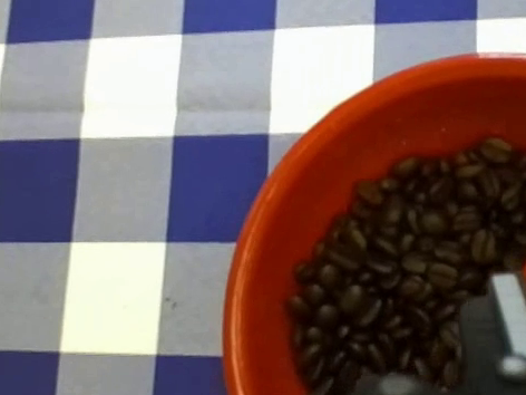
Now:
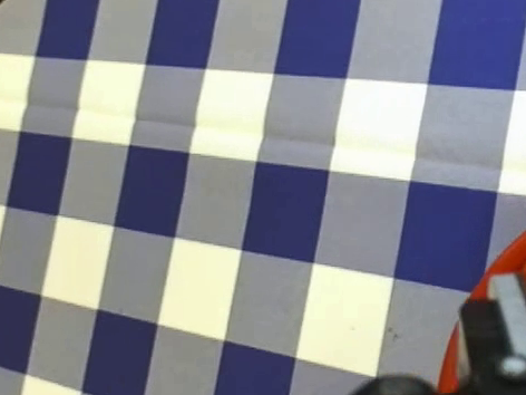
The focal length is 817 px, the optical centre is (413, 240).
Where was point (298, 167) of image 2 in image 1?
[42, 141]
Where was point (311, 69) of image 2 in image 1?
[49, 34]
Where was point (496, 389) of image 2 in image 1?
on the gripper
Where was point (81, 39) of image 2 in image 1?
out of view
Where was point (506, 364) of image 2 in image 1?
on the gripper
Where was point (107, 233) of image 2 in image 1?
out of view
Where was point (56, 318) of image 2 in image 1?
out of view
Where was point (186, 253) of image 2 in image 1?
out of view
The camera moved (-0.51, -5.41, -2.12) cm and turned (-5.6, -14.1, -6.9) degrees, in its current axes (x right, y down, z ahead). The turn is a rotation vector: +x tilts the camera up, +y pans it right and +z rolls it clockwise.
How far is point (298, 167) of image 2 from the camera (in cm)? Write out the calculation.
In image 1: (42, 141)
Lens distortion: small
With the camera's turn undone = (42, 141) rotated by (5.6, 14.1, 6.9) degrees = (277, 39)
Parallax in y = 39 - 167 = -128 px
Pixels from centre = 39 - 240 = -201 px
Depth = (focal length * move down - pixels from centre * move ahead) / parallax = (817 * (-5.41) - (-201) * (-2.12)) / (-128) = (-4419.97 - 426.12) / (-128) = -4846.09 / (-128) = 37.9 cm
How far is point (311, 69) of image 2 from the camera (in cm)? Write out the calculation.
In image 1: (49, 34)
Lens distortion: small
With the camera's turn undone = (49, 34) rotated by (5.6, 14.1, 6.9) degrees = (293, -65)
Parallax in y = -65 - 69 = -134 px
Pixels from centre = -65 - 240 = -305 px
Depth = (focal length * move down - pixels from centre * move ahead) / parallax = (817 * (-5.41) - (-305) * (-2.12)) / (-134) = (-4419.97 - 646.6) / (-134) = -5066.57 / (-134) = 37.8 cm
